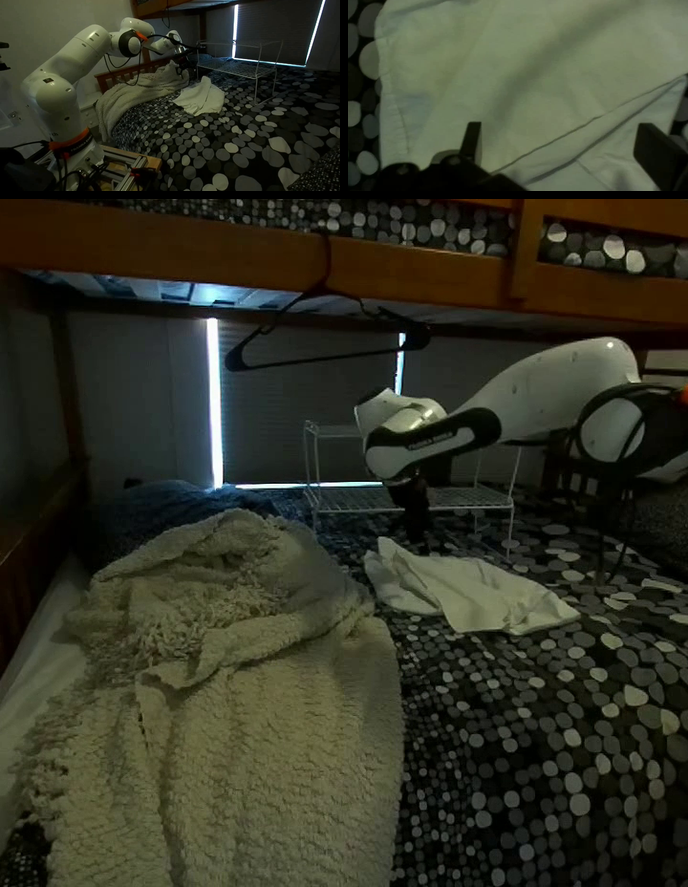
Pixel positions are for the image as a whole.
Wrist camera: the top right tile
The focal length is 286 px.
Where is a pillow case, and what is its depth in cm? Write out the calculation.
Pixel: (564, 57)
Opposite edges: (381, 80), (686, 80)
Apparent size = 686 − 381 = 305 px
Real size ≈ 30.9 cm
Depth = focal length × real size ÷ apparent size = 286 × 30.9 ÷ 305 = 29.0 cm
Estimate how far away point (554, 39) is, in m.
0.297
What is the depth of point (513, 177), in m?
0.288
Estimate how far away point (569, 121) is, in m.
0.282
